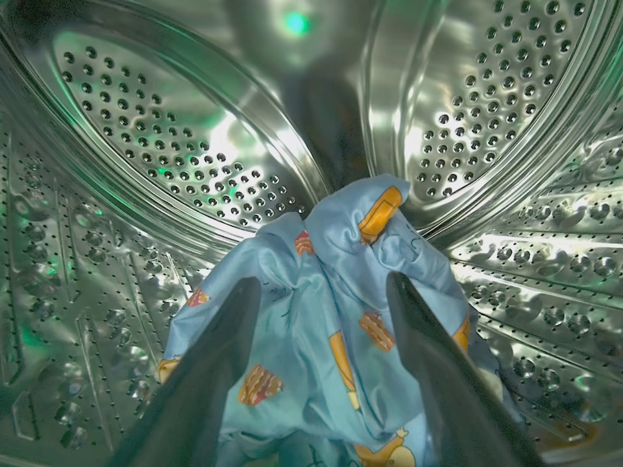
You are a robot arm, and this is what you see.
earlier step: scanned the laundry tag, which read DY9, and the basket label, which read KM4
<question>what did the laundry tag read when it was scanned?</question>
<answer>DY9</answer>
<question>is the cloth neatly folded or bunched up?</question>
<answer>bunched up</answer>
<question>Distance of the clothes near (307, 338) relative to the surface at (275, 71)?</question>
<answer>24.3cm</answer>
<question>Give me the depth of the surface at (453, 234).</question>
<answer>36.3cm</answer>
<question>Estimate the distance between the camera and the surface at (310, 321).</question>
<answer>12.6cm</answer>
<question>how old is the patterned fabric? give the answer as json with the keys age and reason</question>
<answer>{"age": null, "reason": "the photo can't show how old the fabric is"}</answer>
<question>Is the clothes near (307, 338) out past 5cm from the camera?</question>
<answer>Yes</answer>
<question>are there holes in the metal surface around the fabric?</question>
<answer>yes, lots of them</answer>
